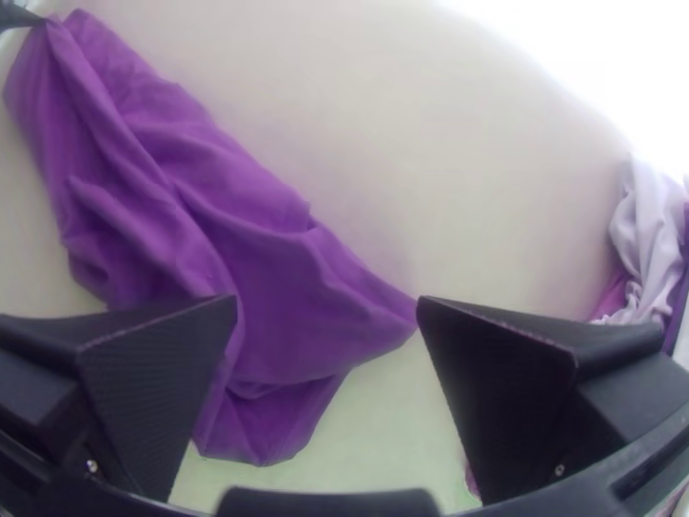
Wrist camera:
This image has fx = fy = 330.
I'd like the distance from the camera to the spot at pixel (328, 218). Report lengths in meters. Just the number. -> 0.233
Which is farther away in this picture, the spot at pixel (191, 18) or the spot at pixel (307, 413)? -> spot at pixel (191, 18)
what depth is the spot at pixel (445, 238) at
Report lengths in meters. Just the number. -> 0.230
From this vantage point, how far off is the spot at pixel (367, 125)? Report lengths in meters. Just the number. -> 0.241
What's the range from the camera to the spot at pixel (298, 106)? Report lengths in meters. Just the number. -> 0.244
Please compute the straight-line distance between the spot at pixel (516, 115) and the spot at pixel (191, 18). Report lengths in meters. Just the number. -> 0.351
